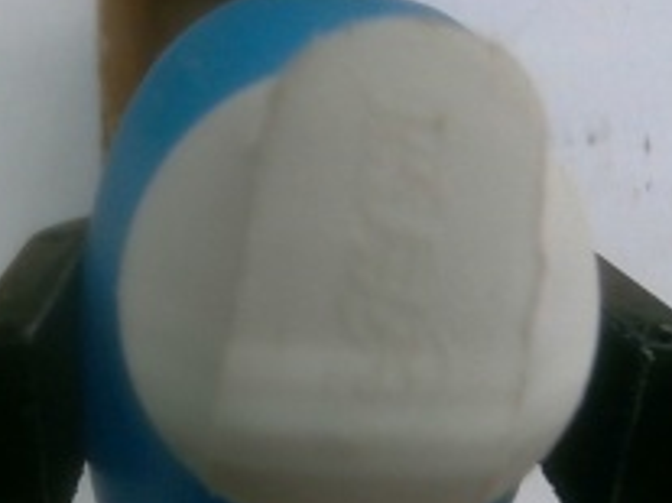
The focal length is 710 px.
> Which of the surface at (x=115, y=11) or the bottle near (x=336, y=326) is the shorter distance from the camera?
That's the bottle near (x=336, y=326).
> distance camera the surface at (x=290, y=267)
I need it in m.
It's about 0.062 m away.
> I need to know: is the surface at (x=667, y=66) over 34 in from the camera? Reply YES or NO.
NO
